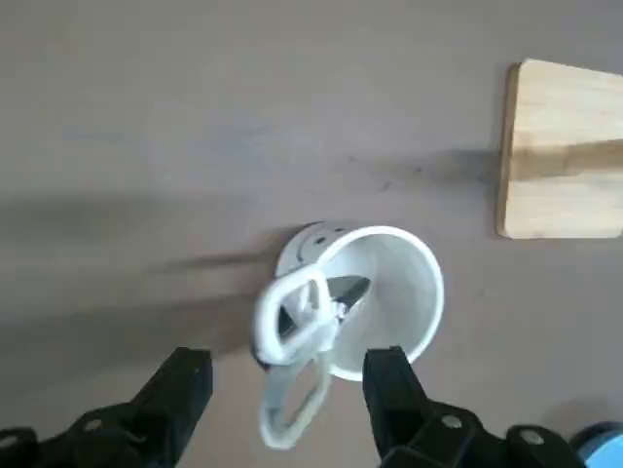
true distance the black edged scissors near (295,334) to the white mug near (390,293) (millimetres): 111
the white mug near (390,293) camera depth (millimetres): 270
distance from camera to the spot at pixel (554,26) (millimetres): 344
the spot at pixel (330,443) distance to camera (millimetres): 325
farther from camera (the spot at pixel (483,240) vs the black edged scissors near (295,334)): spot at pixel (483,240)
